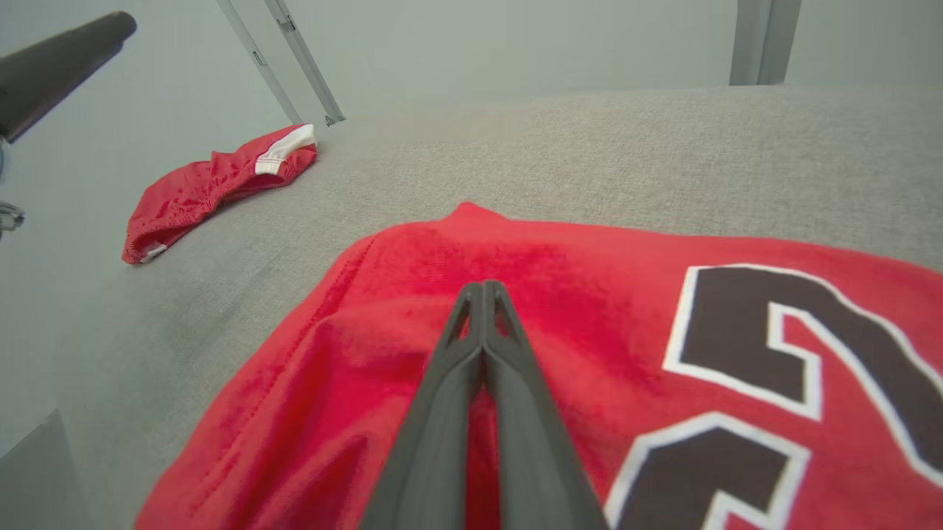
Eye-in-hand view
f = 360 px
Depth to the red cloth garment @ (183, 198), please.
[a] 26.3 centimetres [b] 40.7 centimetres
[b] 40.7 centimetres
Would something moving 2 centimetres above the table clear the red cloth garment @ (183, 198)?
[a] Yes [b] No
[b] No
